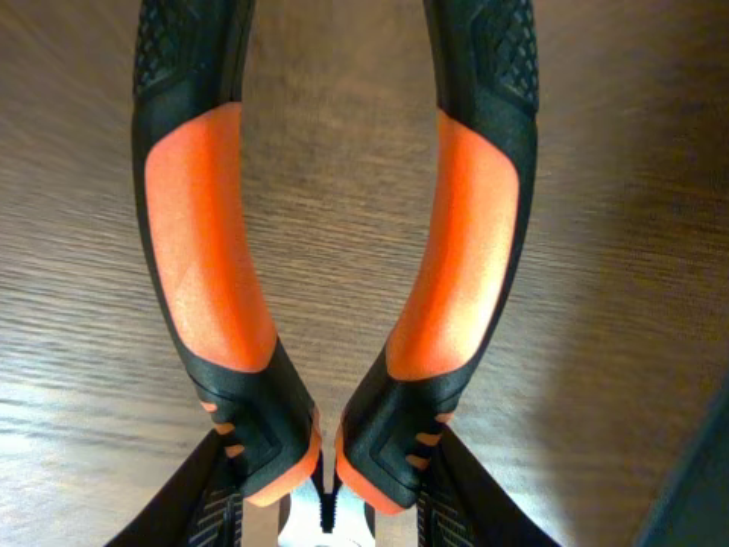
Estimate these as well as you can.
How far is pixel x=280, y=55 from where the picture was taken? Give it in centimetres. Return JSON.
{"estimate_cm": 11.3}

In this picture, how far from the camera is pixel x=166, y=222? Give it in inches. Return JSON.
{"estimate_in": 2.4}

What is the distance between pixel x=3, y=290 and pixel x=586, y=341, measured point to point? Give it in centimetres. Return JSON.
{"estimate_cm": 16.3}

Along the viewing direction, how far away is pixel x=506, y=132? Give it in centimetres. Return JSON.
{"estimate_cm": 6.3}

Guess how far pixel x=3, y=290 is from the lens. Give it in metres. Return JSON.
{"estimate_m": 0.130}

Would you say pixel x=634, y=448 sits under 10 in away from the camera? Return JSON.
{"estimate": true}

